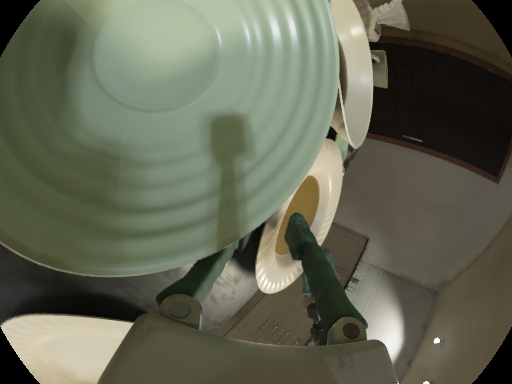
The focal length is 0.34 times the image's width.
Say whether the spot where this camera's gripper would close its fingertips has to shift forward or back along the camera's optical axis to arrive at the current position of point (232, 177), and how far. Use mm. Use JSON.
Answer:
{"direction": "back", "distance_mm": 80}

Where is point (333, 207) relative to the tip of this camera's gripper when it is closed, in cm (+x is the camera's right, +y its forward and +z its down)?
(14.3, 15.8, 0.0)

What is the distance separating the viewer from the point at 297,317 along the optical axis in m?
1.515

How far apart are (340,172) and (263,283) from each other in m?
0.232

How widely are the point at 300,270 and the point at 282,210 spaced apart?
19.0 cm

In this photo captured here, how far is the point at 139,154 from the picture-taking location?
2.94 inches

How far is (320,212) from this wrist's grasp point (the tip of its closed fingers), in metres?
0.188

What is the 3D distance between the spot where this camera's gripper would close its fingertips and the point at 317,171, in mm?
127

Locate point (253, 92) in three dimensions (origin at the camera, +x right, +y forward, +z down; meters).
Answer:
(-0.002, 0.114, -0.073)

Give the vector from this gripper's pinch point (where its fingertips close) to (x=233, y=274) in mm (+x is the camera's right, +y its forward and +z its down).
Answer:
(-44, 30, 73)

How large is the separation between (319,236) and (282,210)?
196 mm

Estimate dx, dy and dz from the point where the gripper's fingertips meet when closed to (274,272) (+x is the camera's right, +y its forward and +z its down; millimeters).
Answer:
(10, 47, 78)

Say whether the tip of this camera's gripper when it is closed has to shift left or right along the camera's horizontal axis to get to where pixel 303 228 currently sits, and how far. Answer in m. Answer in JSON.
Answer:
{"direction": "right", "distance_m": 0.026}

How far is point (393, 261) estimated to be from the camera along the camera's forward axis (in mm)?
1817

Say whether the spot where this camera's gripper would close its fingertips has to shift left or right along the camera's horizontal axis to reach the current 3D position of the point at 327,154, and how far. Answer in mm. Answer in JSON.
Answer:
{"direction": "right", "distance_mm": 86}

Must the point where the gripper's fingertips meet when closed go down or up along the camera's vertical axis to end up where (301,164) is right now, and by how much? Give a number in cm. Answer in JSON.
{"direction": "up", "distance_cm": 4.8}

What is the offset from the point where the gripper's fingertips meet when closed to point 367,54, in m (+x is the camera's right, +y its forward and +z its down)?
(0.183, 0.022, -0.276)

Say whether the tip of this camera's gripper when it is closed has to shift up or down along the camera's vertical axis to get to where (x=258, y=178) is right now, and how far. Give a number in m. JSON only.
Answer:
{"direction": "up", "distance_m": 0.039}

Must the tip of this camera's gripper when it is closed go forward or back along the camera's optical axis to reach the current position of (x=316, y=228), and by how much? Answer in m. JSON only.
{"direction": "forward", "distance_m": 0.153}

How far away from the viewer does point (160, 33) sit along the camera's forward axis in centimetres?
6.5
